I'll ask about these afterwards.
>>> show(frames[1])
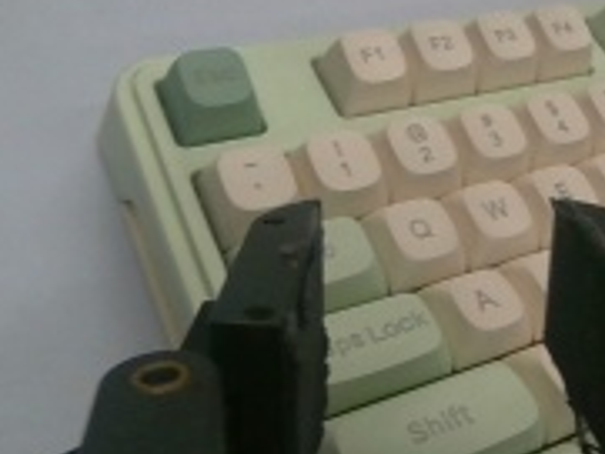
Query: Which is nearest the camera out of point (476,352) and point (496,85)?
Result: point (476,352)
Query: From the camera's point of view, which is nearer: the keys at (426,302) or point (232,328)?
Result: point (232,328)
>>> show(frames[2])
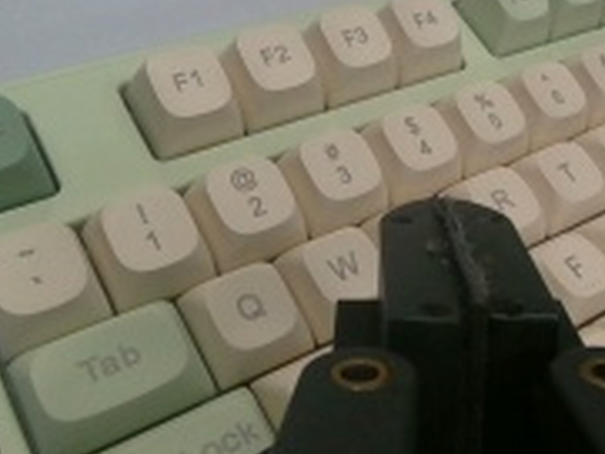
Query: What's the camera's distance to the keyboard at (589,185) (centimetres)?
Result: 15 cm
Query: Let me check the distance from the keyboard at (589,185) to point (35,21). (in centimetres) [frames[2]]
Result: 15 cm
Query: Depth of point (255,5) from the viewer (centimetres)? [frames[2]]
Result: 22 cm
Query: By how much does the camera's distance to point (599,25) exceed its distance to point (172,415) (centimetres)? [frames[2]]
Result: 7 cm
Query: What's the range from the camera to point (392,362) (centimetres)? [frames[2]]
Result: 7 cm
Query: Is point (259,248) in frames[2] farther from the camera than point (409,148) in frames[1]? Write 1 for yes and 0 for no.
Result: 0
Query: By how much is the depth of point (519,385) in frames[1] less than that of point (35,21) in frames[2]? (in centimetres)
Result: 7 cm
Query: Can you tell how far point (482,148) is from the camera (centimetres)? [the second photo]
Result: 15 cm
